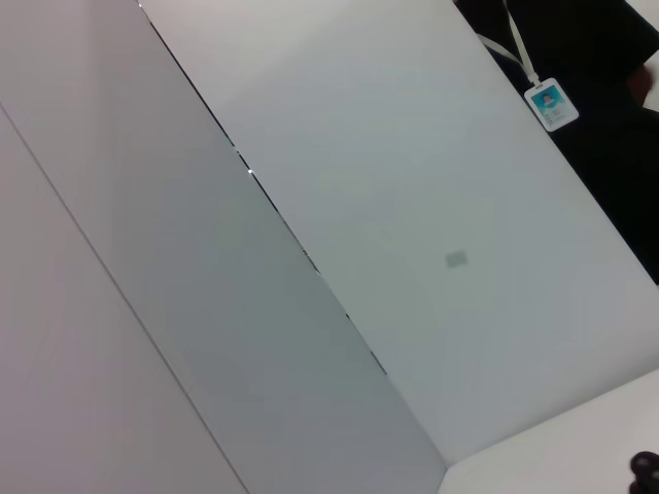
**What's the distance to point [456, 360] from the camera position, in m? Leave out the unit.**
0.965

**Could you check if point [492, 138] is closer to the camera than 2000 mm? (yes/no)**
Yes

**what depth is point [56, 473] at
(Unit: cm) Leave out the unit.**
49.2

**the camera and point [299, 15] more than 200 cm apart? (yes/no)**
No

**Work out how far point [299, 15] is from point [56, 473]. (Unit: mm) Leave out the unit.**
748

